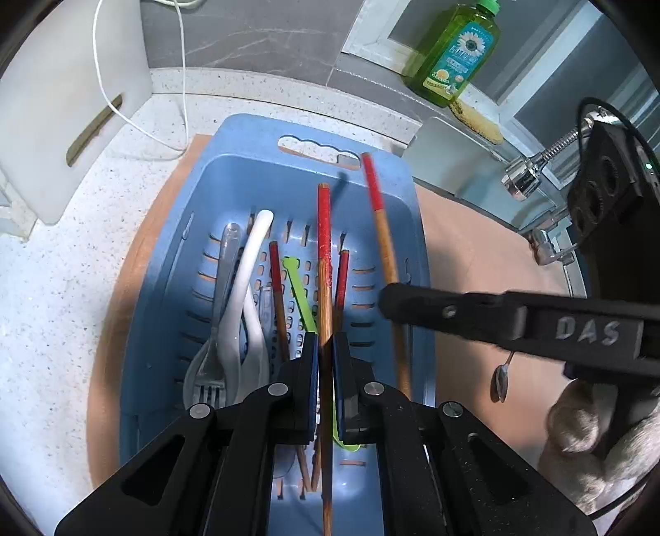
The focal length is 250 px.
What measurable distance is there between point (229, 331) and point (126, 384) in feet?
0.306

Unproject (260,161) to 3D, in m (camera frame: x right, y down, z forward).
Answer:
(-0.054, -0.092, 0.187)

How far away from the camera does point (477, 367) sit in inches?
9.31

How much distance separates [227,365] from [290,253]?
116mm

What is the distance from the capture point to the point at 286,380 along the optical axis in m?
0.082

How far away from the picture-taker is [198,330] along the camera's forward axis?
18.0cm

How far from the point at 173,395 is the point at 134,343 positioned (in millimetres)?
64

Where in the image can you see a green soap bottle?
(454,54)

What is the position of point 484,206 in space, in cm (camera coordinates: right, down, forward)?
(29.9, -12.9, 40.3)

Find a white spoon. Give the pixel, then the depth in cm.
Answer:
(243, 289), 19.2 cm

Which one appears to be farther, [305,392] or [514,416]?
[514,416]

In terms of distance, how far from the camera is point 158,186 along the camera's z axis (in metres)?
0.224

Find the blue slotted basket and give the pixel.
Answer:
[248, 182]

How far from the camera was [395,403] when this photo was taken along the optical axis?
0.219ft

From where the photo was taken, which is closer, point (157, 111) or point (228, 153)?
point (228, 153)

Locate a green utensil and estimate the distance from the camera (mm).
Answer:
[298,289], 220 mm

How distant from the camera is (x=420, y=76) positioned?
0.306 m

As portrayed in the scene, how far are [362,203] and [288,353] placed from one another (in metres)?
0.146

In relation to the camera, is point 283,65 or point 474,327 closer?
point 474,327

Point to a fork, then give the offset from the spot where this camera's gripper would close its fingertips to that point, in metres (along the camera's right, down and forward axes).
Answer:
[210,371], offset (-0.086, 0.037, 0.034)

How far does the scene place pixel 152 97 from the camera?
269mm

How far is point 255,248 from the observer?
0.635 ft

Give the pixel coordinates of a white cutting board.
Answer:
[62,103]
